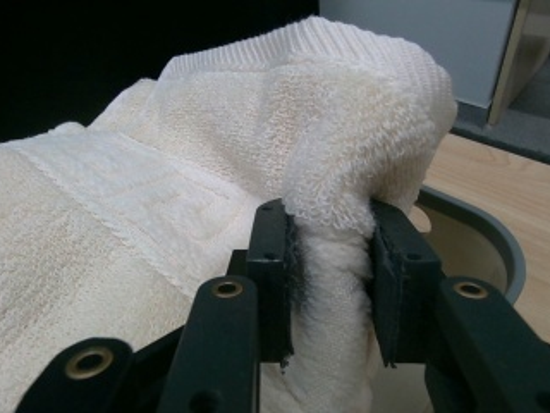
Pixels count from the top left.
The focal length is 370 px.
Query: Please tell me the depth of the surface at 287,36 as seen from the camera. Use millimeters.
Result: The camera is 114 mm from the surface at 287,36.
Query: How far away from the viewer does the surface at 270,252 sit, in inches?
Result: It's 3.0 in away.
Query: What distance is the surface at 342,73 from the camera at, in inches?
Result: Roughly 3.7 in.
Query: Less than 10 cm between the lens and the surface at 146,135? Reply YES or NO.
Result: NO
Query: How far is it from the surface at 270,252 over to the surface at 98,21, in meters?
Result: About 0.912 m apart.
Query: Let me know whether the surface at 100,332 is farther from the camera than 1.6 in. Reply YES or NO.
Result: YES
